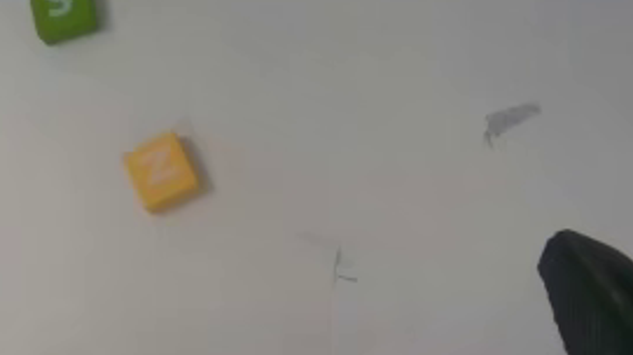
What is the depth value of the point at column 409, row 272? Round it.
15 in
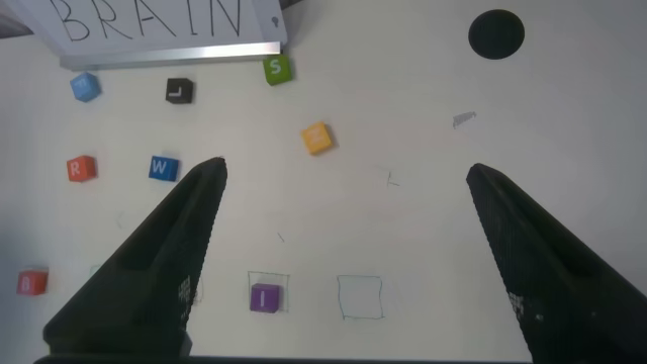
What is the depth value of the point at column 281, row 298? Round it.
15 in
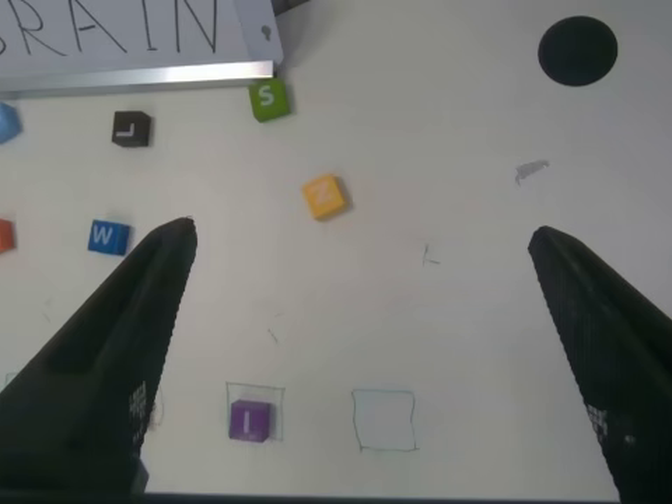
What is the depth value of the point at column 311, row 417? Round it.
15 in
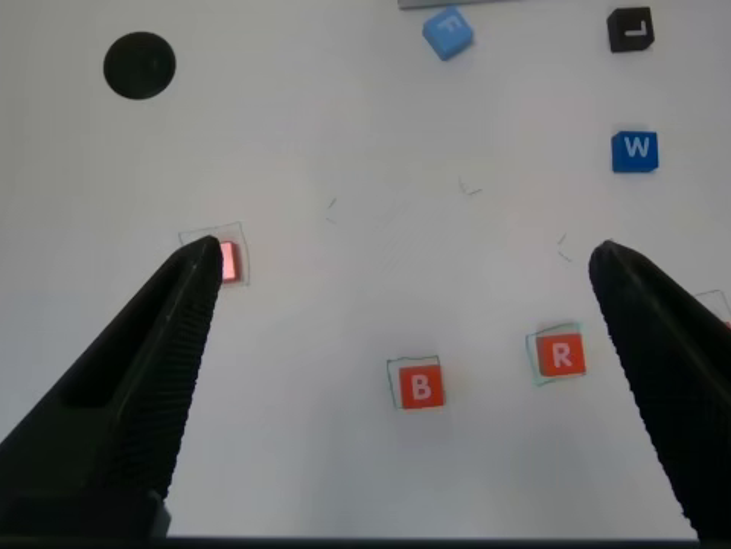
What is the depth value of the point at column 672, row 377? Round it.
4 in
